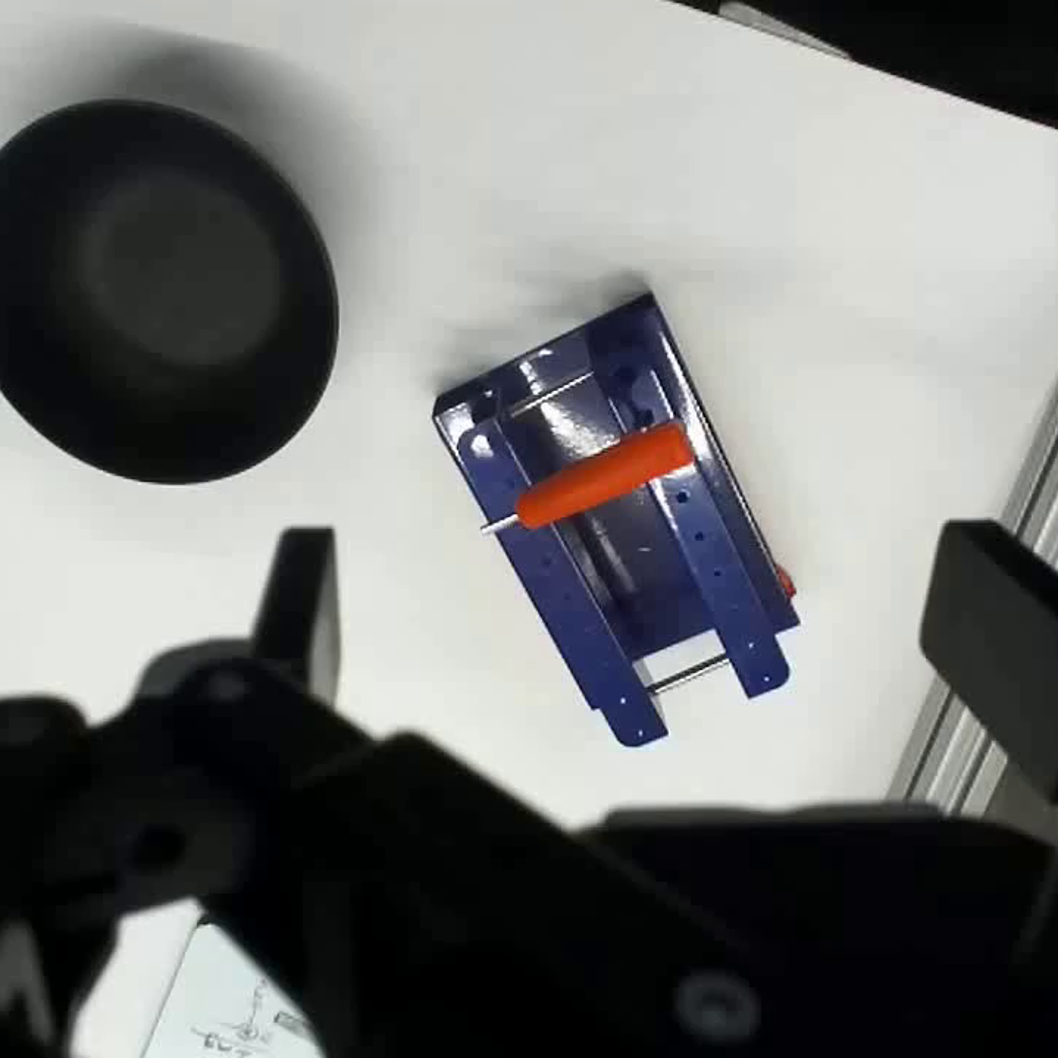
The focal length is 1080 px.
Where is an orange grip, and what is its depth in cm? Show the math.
Position in the image: (603, 473)
Opposite edges: (514, 517), (687, 437)
Size in the image = sqrt((687 - 514)^2 + (517 - 437)^2) = 191 px
Real size: about 9.2 cm
Depth = focal length * real size / size in the image = 1080 * 9.2 / 191 = 52.0 cm
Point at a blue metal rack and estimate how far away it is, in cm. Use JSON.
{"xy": [554, 588], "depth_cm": 55.9}
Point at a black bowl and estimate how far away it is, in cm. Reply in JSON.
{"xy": [159, 294], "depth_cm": 57.3}
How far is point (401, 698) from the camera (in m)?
0.648
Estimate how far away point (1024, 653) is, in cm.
13.7
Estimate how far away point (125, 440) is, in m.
0.566
